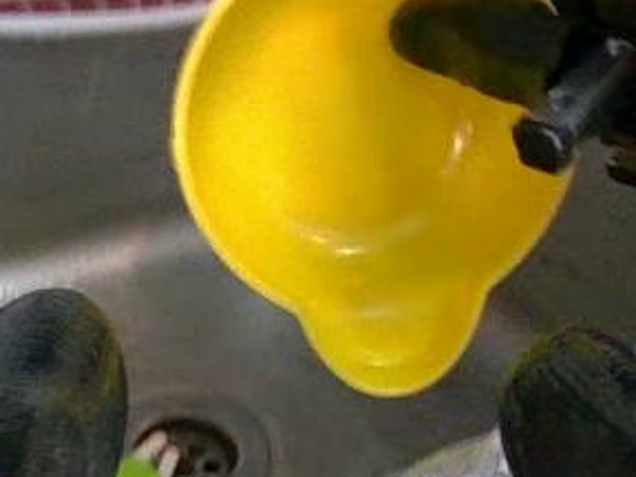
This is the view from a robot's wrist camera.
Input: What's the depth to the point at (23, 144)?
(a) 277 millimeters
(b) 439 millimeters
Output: b
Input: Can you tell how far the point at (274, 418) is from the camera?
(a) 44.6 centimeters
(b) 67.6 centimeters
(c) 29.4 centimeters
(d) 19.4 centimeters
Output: a
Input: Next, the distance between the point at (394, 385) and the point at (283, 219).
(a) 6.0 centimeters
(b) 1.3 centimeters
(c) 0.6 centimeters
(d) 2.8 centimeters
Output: a
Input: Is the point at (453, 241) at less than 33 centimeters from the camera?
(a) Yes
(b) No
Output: a
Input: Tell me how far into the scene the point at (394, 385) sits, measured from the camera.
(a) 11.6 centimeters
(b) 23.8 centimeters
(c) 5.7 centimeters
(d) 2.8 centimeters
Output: b
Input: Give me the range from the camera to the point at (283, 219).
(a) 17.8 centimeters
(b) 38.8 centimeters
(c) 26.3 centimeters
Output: c
